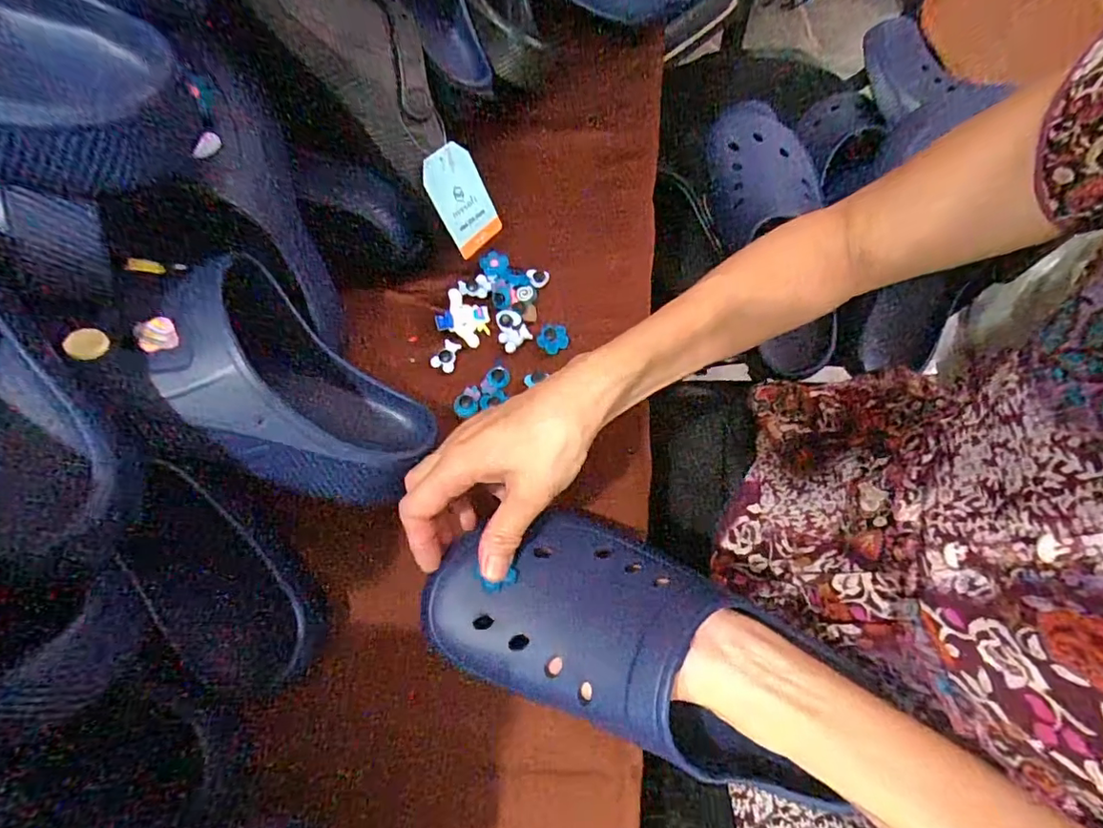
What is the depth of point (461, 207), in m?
0.43
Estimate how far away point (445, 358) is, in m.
0.44
